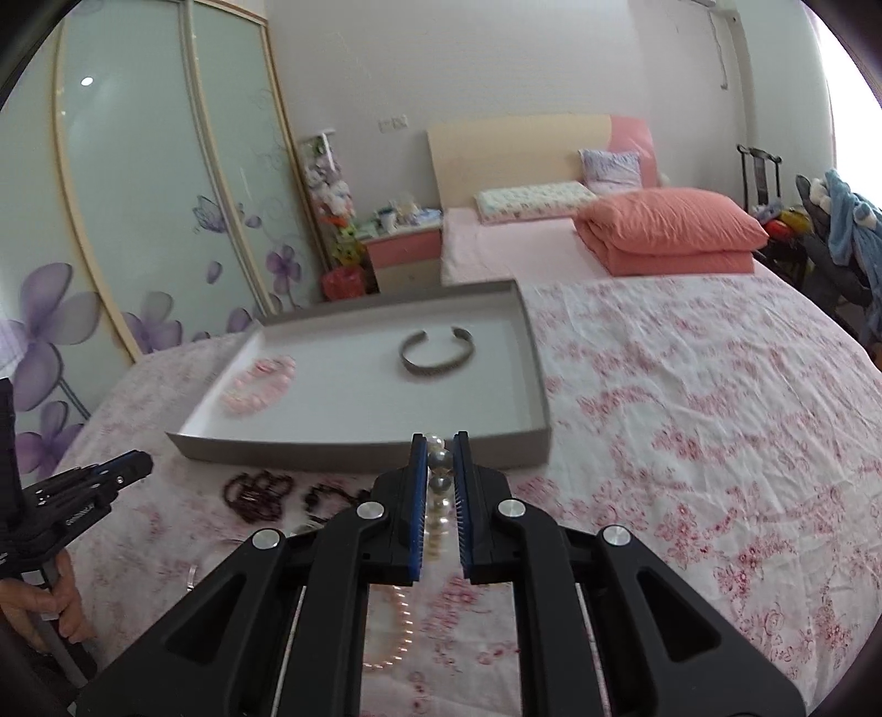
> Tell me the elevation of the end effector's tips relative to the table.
7.4 cm.
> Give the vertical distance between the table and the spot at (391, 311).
1.5 cm.
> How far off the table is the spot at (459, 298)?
2.0 cm.
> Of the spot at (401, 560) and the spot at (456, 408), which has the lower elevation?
The spot at (456, 408).
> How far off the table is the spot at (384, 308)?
2.0 cm.
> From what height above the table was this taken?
17.7 cm.
